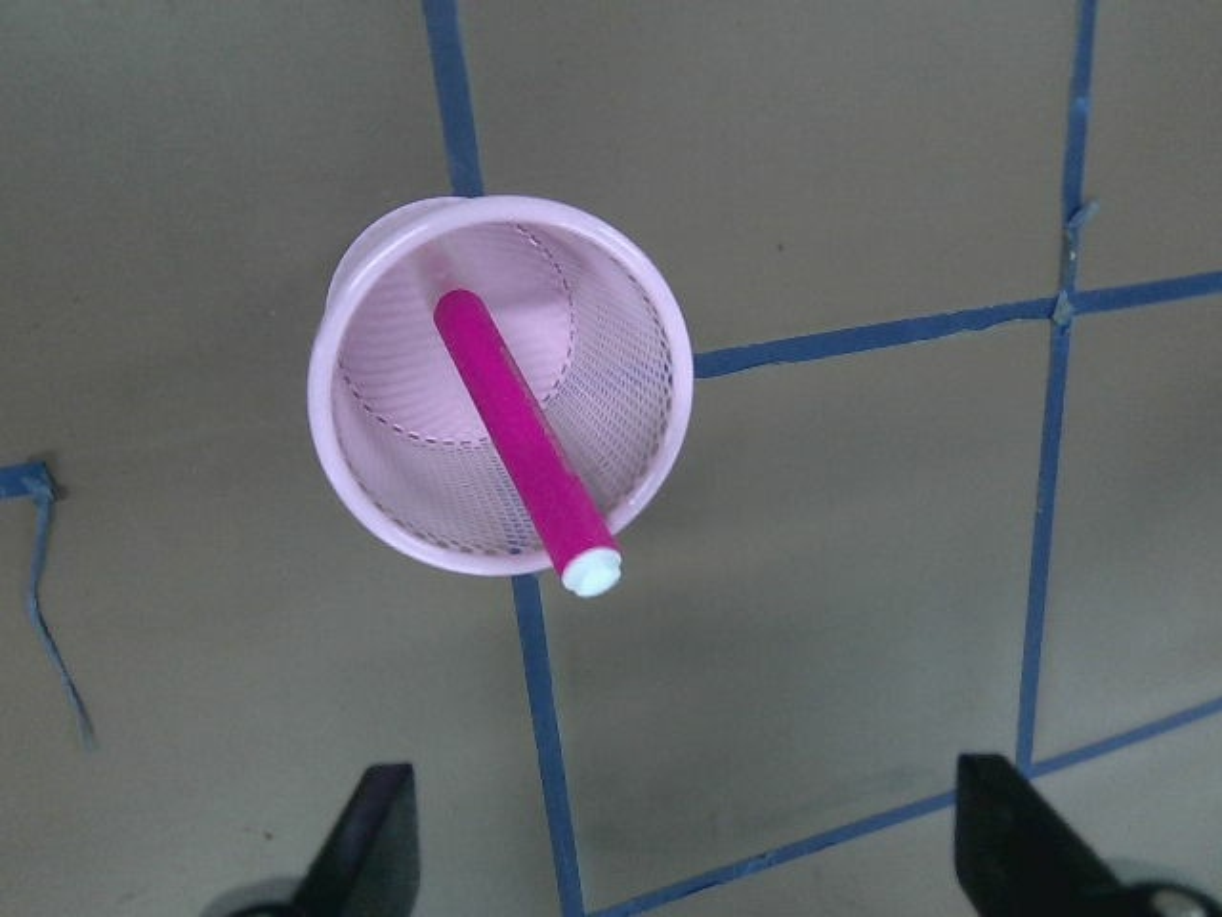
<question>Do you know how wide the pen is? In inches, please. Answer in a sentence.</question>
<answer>The breadth of the pen is about 0.6 in.</answer>
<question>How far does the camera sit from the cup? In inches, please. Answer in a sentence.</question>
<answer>The camera is separated from the cup by 8.3 in.</answer>
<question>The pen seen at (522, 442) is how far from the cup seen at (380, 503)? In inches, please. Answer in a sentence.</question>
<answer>Between the cup and the pen, the distance is 1.5 in.</answer>
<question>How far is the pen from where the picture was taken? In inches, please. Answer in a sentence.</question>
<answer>The pen has a depth from the camera of 8.8 in.</answer>
